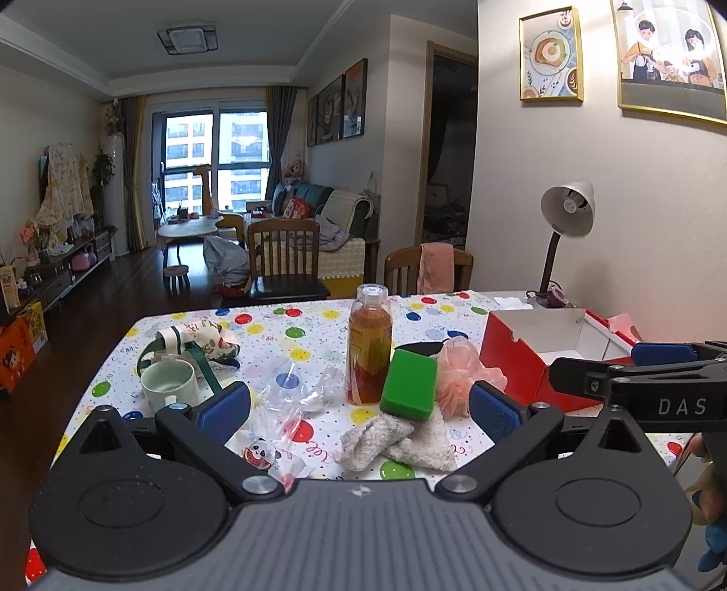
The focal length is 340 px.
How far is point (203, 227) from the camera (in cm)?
344.0
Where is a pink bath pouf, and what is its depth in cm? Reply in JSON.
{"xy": [462, 378], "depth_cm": 48.3}
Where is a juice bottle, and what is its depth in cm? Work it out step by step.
Position in the image: (369, 350)
Edge pixels: (347, 343), (391, 346)
Size in pixels = √((391 − 347)² + (346 − 343)²) = 44 px
Physical size ≈ 6.6 cm
Distance = focal length × physical size ÷ size in pixels = 340 × 6.6 ÷ 44 = 51.0 cm
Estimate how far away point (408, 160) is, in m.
2.351
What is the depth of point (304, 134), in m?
4.553
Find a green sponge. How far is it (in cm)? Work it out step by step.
Position in the image: (409, 383)
Edge pixels: (386, 379), (435, 393)
Size in pixels = √((435 − 386)² + (393 − 379)²) = 51 px
Physical size ≈ 7.3 cm
Distance = focal length × physical size ÷ size in pixels = 340 × 7.3 ÷ 51 = 48.7 cm
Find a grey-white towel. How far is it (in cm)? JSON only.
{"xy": [396, 442], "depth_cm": 43.6}
